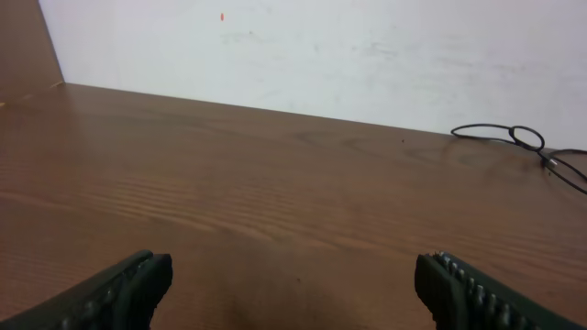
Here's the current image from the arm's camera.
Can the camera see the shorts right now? No
